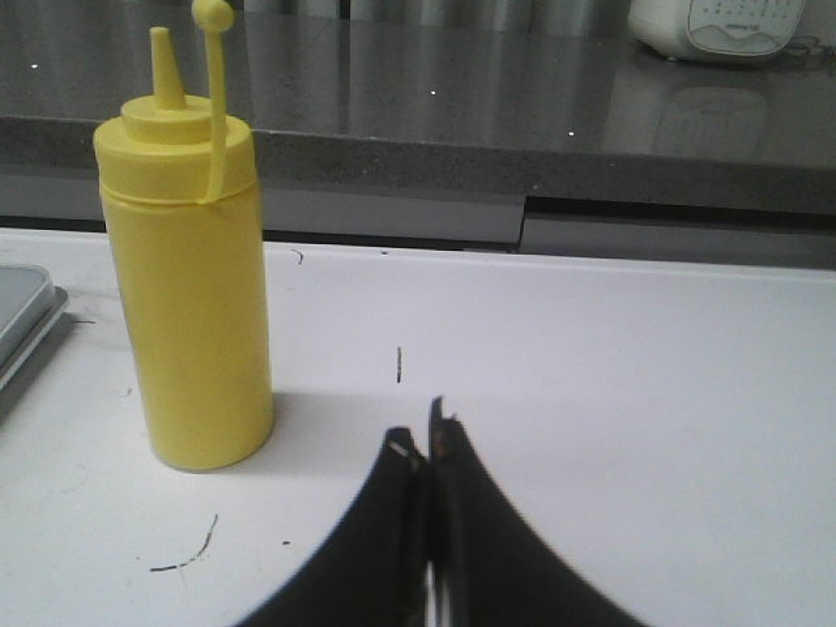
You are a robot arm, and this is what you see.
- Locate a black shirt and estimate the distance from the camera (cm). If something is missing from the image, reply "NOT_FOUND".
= NOT_FOUND
